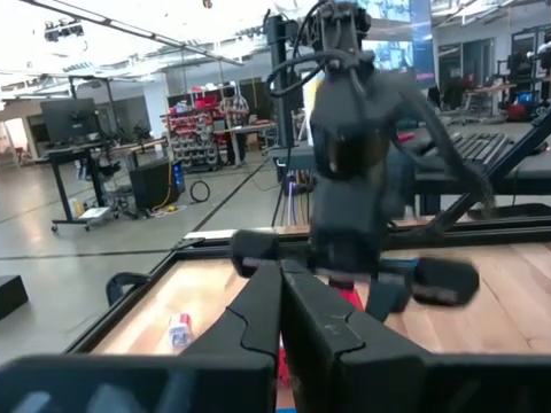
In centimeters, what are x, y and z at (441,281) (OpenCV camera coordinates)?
(12.2, 5.6, 28.3)

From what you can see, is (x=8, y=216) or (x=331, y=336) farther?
(x=8, y=216)

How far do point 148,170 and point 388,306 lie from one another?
14.012 ft

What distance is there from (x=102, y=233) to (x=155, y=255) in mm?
1100

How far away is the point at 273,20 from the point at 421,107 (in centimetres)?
95.2

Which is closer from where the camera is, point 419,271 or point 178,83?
point 419,271

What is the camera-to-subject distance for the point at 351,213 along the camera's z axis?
0.967 feet

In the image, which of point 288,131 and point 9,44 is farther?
point 9,44

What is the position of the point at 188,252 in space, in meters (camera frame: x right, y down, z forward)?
(-0.183, 0.098, 0.769)

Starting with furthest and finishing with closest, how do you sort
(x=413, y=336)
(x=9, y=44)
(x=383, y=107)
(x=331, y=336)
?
(x=9, y=44), (x=413, y=336), (x=383, y=107), (x=331, y=336)

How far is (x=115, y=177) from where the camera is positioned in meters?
4.81

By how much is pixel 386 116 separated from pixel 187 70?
17.616 feet

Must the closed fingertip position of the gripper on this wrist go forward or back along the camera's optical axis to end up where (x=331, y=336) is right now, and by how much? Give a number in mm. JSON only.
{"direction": "back", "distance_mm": 46}

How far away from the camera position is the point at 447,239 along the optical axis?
2.248 feet

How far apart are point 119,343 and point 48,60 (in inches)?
214.70

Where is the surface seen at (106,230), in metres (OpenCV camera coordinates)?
(-1.830, 0.254, 3.872)

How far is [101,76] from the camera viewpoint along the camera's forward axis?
495.3cm

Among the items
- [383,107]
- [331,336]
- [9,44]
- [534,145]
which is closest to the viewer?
[331,336]

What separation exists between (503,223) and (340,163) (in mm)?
554

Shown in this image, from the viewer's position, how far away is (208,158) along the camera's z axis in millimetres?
5386

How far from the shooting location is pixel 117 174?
4.83 meters

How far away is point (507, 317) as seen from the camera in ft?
1.54

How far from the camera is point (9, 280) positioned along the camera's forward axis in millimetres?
2424

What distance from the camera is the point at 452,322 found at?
47.1 centimetres

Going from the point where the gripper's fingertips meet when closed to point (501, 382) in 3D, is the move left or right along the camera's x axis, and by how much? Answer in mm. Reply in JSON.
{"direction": "right", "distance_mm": 20}

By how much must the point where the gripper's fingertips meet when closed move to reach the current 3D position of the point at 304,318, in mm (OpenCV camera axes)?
(5, 3, -34)

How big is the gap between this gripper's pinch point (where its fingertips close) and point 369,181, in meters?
0.20
